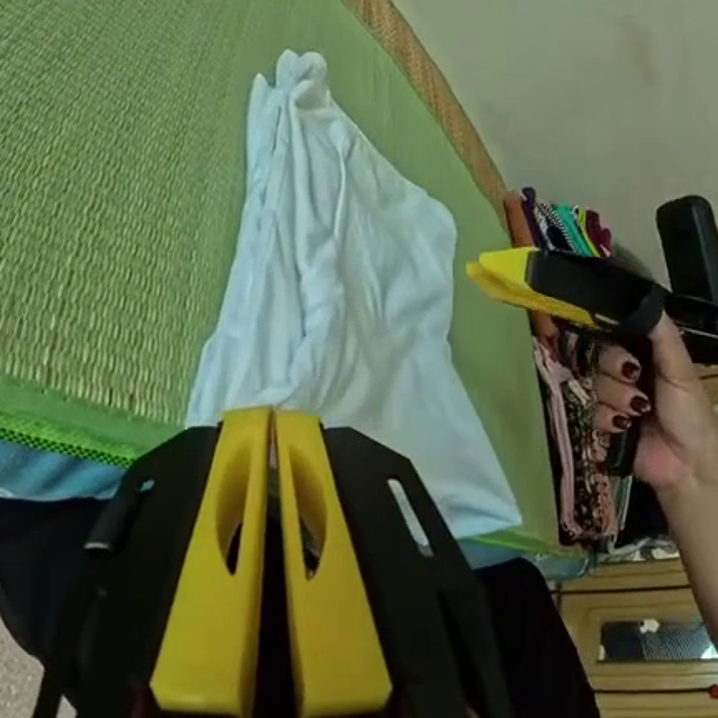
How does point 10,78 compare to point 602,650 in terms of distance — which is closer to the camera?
point 10,78

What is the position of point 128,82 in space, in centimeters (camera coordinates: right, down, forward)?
(-17.4, -23.3, 31.5)

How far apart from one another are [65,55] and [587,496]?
1502 mm

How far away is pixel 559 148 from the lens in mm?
1630

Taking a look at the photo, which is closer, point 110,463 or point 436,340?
point 110,463

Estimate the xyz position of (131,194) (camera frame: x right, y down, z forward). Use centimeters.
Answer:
(-15.2, -11.9, 29.1)

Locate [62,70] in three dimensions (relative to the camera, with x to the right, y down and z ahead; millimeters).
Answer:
(-201, -221, 260)

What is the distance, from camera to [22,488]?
0.22m

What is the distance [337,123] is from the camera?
588mm

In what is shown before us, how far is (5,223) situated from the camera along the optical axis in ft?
0.67

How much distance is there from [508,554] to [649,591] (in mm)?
1732

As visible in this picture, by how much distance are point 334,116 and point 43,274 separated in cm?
48.2

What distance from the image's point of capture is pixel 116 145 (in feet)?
0.95

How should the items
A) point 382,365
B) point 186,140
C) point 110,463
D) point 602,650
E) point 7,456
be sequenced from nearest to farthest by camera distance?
point 7,456 → point 110,463 → point 186,140 → point 382,365 → point 602,650

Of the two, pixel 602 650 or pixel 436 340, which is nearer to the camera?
pixel 436 340

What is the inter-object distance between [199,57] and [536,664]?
0.99 metres

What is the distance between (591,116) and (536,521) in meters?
1.38

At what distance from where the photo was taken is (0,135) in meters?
0.21

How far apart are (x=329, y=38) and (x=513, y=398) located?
0.81 metres

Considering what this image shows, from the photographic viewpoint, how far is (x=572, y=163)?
1.68 meters

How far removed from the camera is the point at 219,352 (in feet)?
1.00

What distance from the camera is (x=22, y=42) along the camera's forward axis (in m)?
0.23

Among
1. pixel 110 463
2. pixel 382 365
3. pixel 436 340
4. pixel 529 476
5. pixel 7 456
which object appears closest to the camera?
pixel 7 456
